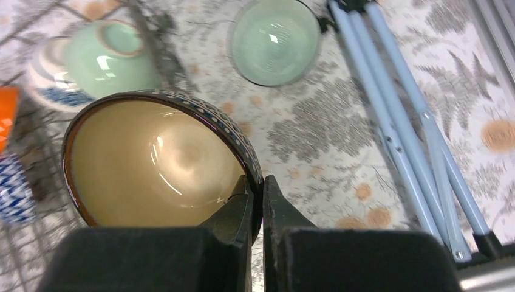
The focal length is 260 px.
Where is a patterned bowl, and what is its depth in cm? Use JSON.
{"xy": [156, 137], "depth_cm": 17.6}
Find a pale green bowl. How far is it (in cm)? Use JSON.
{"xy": [276, 34], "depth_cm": 33.8}
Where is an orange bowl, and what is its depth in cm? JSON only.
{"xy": [10, 93], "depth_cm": 39.5}
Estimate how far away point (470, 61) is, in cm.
32.5
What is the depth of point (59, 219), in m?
0.439
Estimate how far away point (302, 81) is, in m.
0.366
